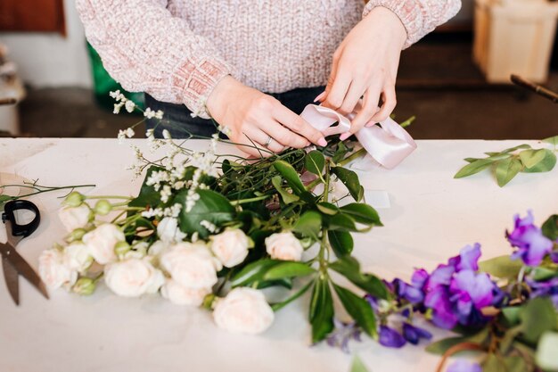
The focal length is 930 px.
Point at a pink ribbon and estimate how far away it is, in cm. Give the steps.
Location: (369, 137)
Opposite edges: (302, 111), (412, 152)
Size in pixels = sqrt((412 - 302)^2 + (152 - 111)^2) = 117 px
Actual size ≈ 15.1 cm
Distance = focal length * actual size / size in pixels = 930 * 15.1 / 117 = 120.0 cm
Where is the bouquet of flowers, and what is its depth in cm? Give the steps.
Location: (224, 234)
Opposite edges: (47, 250), (376, 226)
Size in pixels = sqrt((376 - 47)^2 + (250 - 226)^2) = 330 px
Actual size ≈ 35.2 cm
Distance = focal length * actual size / size in pixels = 930 * 35.2 / 330 = 99.2 cm
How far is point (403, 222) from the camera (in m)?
1.10
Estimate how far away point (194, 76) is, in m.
1.21
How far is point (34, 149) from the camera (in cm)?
128.9
